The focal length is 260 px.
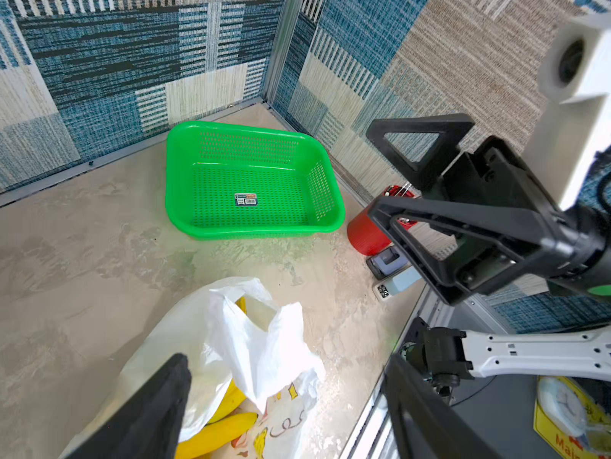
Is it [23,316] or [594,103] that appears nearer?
[594,103]

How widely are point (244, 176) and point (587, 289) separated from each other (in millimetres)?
603

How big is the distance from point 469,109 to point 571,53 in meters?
0.490

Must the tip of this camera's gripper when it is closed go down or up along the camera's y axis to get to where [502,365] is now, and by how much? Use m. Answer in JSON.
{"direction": "down", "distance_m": 0.152}

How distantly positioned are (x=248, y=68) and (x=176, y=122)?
253mm

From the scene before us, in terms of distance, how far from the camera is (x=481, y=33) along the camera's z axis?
0.481 m

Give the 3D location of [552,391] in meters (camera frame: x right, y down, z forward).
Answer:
(0.612, 0.376, 0.689)

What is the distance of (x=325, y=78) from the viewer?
71.2 cm

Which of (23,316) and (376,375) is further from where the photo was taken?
(376,375)

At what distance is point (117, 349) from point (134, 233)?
0.655ft

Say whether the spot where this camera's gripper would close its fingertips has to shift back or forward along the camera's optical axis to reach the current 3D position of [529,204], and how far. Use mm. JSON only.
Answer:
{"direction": "forward", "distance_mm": 49}

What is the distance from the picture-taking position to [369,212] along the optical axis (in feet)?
0.498

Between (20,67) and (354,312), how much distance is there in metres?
0.720

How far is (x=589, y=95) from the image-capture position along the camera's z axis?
0.134 metres

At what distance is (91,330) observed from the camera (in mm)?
400

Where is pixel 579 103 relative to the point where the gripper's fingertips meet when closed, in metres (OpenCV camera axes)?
(0.150, -0.110, 0.047)

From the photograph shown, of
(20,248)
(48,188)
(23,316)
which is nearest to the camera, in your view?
(23,316)

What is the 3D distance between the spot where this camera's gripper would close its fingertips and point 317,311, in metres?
0.483

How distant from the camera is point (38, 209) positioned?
44.4cm

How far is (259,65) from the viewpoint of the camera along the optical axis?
75.0cm

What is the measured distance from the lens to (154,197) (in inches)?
21.21

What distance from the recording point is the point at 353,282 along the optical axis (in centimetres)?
63.7

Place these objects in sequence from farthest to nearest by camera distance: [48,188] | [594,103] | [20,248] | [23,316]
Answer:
[48,188] > [20,248] > [23,316] > [594,103]

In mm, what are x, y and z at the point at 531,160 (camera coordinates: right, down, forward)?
(147, -42, 177)

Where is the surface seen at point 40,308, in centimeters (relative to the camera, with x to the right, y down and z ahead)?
(-42.4, 11.8, 38.6)

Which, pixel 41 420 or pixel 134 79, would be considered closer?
pixel 41 420

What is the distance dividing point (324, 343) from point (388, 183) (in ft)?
1.528
